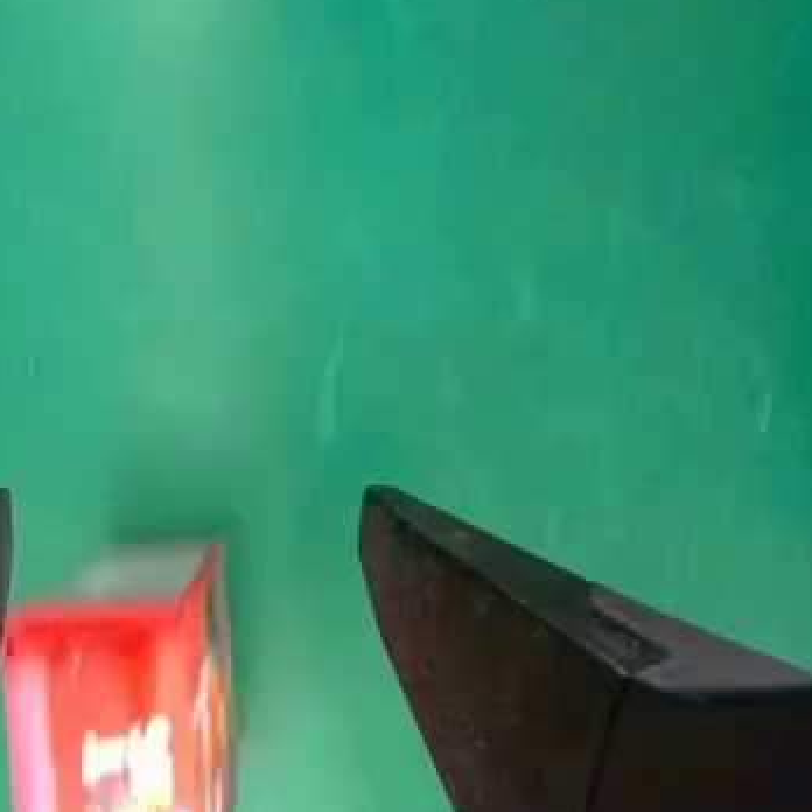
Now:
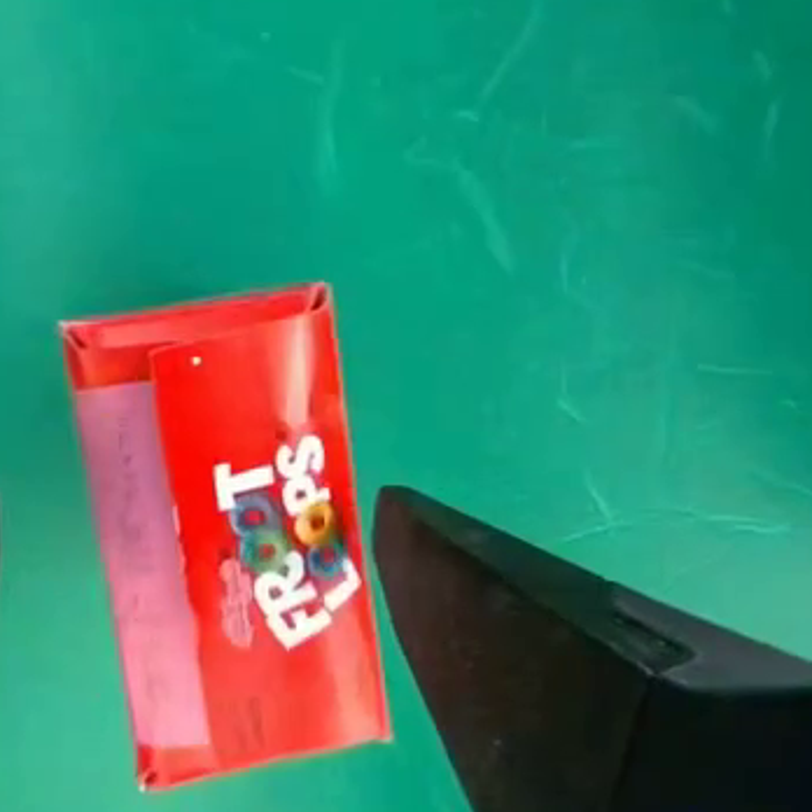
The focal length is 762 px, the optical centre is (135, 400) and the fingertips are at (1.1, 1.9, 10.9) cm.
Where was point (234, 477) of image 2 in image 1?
[99, 747]
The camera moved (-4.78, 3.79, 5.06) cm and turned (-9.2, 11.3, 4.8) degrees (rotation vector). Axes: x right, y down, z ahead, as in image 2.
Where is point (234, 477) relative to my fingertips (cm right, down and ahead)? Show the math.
Same point in image 1: (99, 747)
Lens distortion: small
Corrected for the turn = (99, 747) rotated by (9.2, -11.3, -4.8) degrees = (-25, 622)
Parallax in x = -25 − 234 = -259 px
Pixels from centre = -25 − 135 = -160 px
Depth = (focal length × move right − pixels from centre × move ahead) ÷ parallax = (762 × (-4.78) − (-160) × 5.06) ÷ (-259) = (-3642.36 − (-809.6)) ÷ (-259) = -2832.76 ÷ (-259) = 10.9 cm
Right of the camera = (x − centre x) × depth ÷ focal length = (234 − 135) × 10.9 ÷ 762 = 1.4 cm
Down from the camera = (y − centre y) × depth ÷ focal length = (477 − 400) × 10.9 ÷ 762 = 1.1 cm
Offset = (right, down, depth) − fingertips = (1.4, 1.1, 10.9) − (1.1, 1.9, 10.9) = (0.3, -0.8, 0.0) cm
Between the fingers? yes
